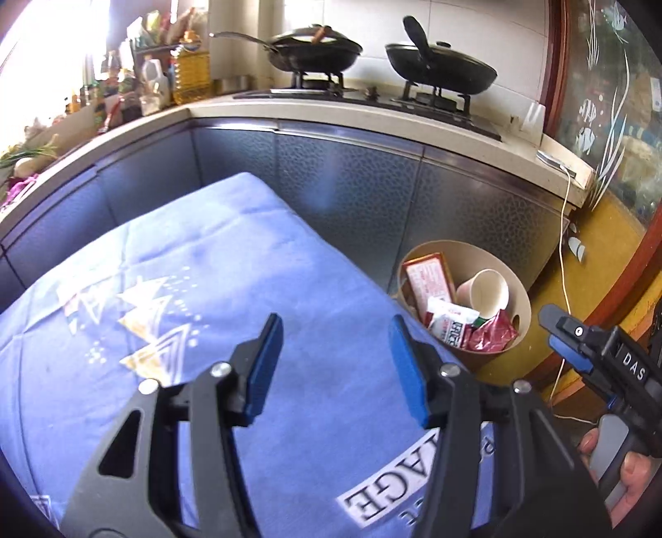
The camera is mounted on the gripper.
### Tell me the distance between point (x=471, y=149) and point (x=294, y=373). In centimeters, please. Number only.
47.2

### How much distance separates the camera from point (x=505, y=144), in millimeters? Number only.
413

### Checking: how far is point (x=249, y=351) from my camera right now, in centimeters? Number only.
8.8

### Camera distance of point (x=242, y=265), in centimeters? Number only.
26.6

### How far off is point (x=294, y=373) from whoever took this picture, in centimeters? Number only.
19.5

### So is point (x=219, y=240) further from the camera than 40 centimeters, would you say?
No.

